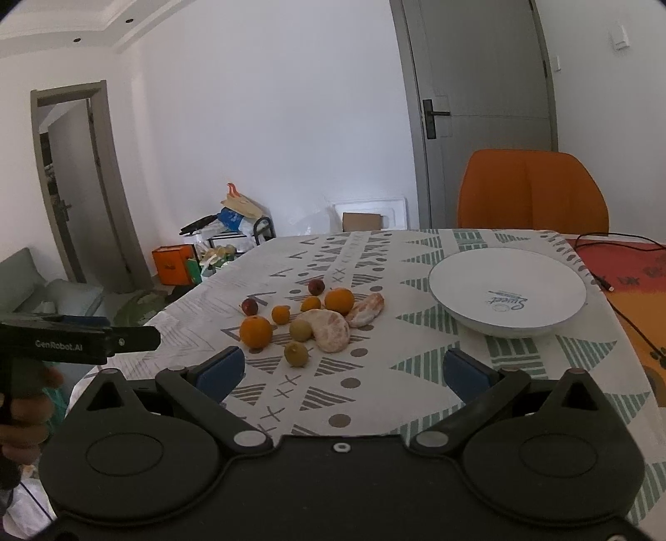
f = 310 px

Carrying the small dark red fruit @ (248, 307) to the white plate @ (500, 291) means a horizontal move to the right in the frame.
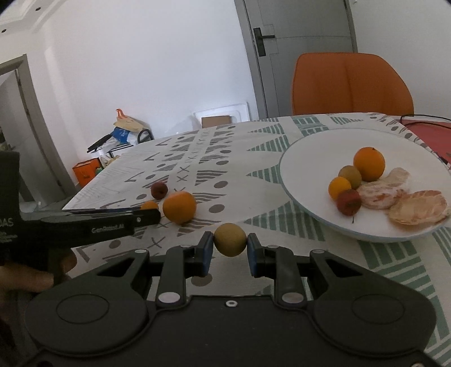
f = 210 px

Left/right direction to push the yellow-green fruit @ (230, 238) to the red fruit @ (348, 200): right.
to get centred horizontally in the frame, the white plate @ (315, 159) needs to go left.
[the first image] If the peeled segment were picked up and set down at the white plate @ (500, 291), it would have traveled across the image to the right.
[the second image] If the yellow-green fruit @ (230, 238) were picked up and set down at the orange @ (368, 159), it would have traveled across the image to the right.
